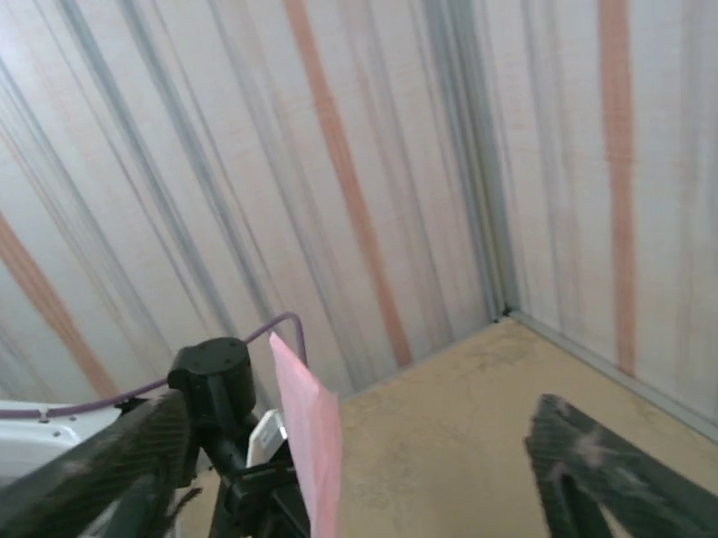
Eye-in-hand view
Could you estimate how far the upright handle at (309, 439) is from the camera? Tell me briefly.
Answer:
That's 23.4 centimeters.
Order the surface at (709, 314) and the surface at (309, 359) by distance to the camera: which is closest? Tell me briefly.
Answer:
That's the surface at (709, 314).
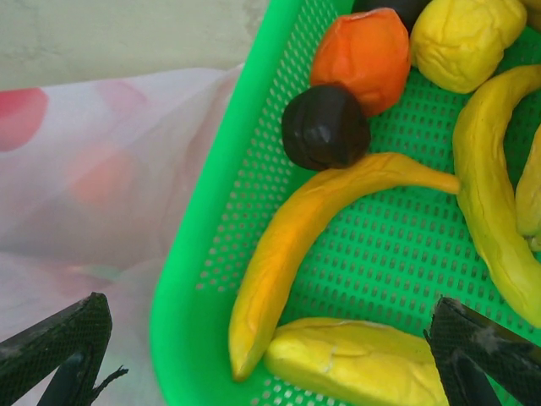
Could you estimate how far the surface at (270, 116) is from the camera? Tell me briefly.
Answer:
That's 22.2 centimeters.
Order the orange-yellow banana at (297, 254) and the surface at (190, 381) by distance to the camera: which is closest? Tell me briefly.
Answer:
That's the surface at (190, 381).
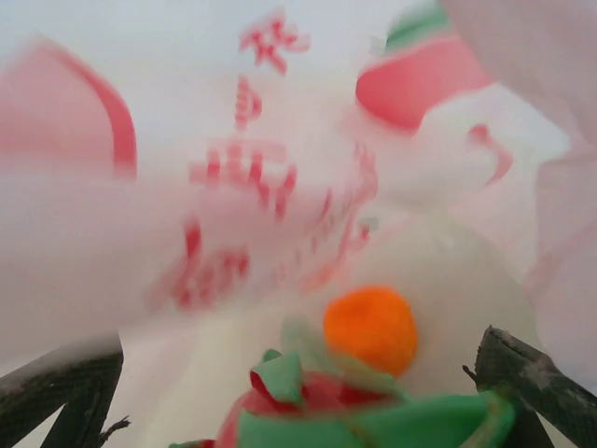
Could you estimate how far the surface at (511, 367) is from the camera? Tell me briefly.
Answer:
That's 7.9 centimeters.
